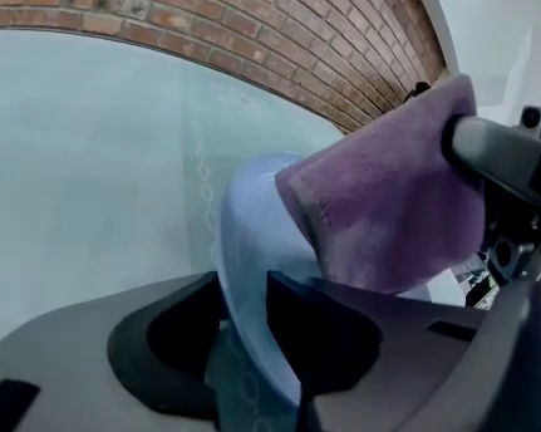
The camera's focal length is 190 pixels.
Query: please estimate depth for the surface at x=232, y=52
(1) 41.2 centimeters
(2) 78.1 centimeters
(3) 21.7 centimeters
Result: 1
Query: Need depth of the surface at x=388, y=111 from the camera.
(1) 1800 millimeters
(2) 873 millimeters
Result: 2
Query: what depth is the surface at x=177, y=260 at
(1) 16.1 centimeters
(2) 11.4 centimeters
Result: 2
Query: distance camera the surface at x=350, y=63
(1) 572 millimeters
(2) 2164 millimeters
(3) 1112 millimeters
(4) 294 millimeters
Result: 1
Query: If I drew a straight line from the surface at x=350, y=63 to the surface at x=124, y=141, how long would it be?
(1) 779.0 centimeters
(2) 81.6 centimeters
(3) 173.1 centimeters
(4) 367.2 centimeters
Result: 2
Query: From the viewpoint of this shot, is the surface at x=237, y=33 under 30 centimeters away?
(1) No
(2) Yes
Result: 1
